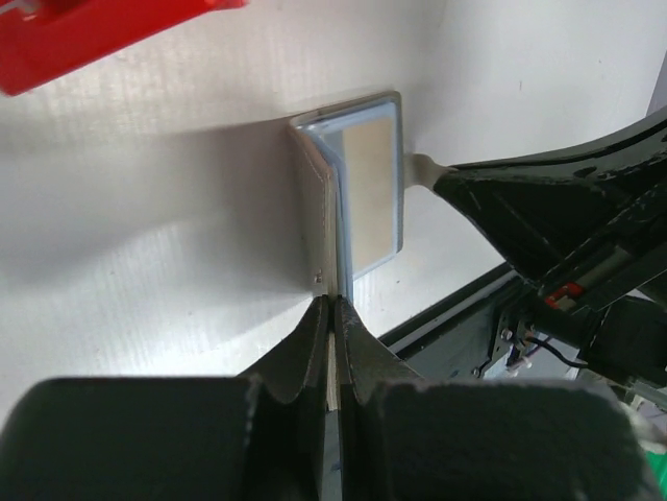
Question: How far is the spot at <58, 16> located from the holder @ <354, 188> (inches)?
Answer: 5.9

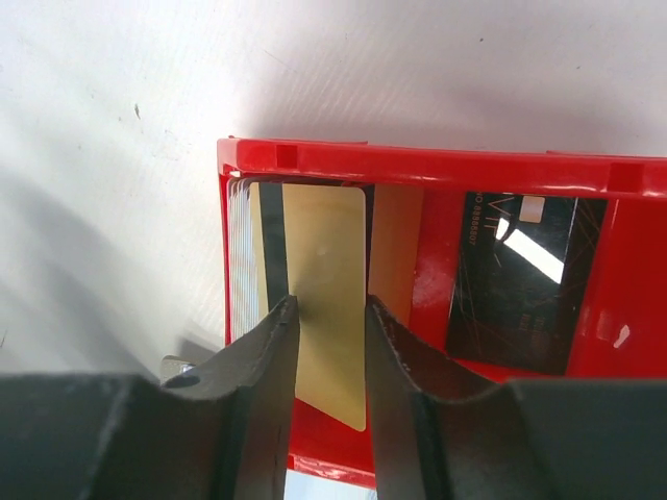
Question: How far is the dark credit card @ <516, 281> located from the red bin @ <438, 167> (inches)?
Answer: 3.4

